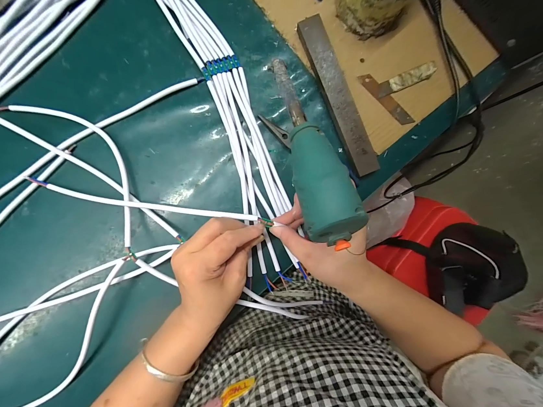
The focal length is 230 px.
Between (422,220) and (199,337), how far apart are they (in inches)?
24.35

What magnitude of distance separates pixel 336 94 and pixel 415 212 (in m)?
0.504

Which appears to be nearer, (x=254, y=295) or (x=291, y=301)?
(x=254, y=295)

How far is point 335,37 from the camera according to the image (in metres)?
0.309

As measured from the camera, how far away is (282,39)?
0.311 metres

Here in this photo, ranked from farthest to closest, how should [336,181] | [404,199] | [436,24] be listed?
[404,199] → [436,24] → [336,181]

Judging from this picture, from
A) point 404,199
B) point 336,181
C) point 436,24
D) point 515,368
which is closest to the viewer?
point 336,181

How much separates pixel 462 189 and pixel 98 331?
1489mm

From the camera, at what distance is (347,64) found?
313 millimetres

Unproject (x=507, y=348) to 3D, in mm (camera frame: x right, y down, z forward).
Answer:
(1235, 761, 1219)

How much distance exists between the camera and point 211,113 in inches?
12.01

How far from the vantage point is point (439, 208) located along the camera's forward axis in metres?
0.607

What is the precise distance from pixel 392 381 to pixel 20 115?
19.65 inches

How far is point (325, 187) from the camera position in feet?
0.527

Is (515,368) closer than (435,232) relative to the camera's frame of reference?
Yes

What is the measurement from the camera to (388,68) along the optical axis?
31.4 centimetres

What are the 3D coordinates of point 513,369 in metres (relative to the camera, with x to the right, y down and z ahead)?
(0.245, 0.168, 0.236)

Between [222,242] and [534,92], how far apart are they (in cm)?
165.6

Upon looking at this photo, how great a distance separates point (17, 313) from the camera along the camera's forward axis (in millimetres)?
281

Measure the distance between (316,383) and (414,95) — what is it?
1.177 ft

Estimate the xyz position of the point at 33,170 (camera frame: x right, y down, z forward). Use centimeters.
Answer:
(-29.1, -4.0, 28.4)

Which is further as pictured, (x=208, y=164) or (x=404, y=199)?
(x=404, y=199)

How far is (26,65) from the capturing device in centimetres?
29.0
